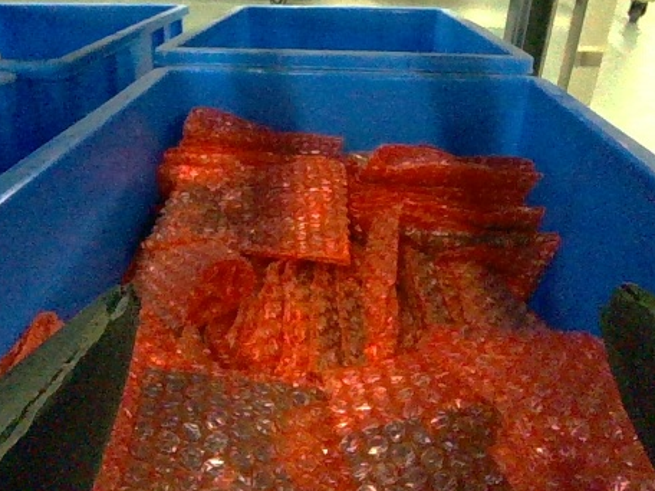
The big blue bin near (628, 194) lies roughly 291 millimetres from the fingertips.
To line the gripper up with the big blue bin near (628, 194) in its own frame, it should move 170 millimetres to the right and 110 millimetres down.
